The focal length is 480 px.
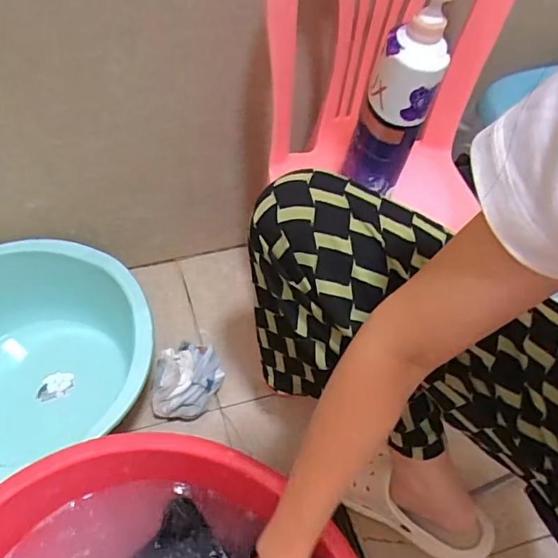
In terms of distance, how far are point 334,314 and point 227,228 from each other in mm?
503

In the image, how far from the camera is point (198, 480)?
1.922 feet

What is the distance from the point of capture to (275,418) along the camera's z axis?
778mm

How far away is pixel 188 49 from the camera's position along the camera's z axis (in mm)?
669

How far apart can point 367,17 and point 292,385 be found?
19.24 inches

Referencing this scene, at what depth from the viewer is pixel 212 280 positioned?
0.925m

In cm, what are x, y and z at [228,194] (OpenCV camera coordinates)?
(-9.3, -14.6, 86.9)

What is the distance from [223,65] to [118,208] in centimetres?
26.9

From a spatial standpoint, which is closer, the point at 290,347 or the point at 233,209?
the point at 290,347

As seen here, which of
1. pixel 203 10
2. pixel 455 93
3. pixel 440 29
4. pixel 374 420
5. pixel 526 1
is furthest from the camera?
pixel 526 1

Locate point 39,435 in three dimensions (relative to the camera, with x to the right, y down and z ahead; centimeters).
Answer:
(-37.8, 24.6, 70.5)

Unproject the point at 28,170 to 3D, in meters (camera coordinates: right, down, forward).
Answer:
(-0.360, -0.154, 0.679)

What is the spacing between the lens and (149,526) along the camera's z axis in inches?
22.43

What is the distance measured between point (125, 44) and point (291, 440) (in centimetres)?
60.3

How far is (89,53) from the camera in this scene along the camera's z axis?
0.600 metres

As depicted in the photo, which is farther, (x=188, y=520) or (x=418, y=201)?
(x=418, y=201)

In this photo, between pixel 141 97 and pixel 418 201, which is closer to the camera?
pixel 141 97

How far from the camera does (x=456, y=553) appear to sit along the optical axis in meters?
0.625

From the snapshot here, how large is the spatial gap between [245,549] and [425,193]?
0.604 metres

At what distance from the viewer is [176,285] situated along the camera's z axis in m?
0.903

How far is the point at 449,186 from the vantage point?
0.835 meters

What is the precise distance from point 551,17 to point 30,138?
0.833 m

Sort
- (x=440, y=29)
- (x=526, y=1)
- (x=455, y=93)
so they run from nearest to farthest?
(x=440, y=29) < (x=455, y=93) < (x=526, y=1)
